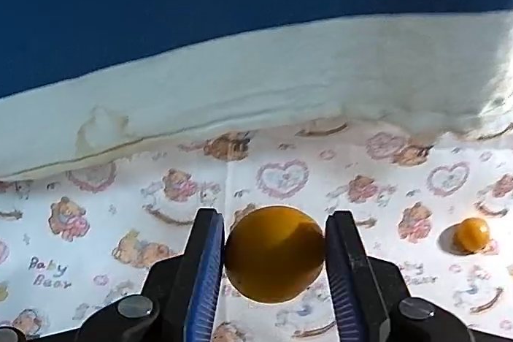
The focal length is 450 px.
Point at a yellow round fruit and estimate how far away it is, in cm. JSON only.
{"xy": [273, 253], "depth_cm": 11.7}
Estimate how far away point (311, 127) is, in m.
0.28
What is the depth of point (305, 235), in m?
0.12
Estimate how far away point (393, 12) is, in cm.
17.0
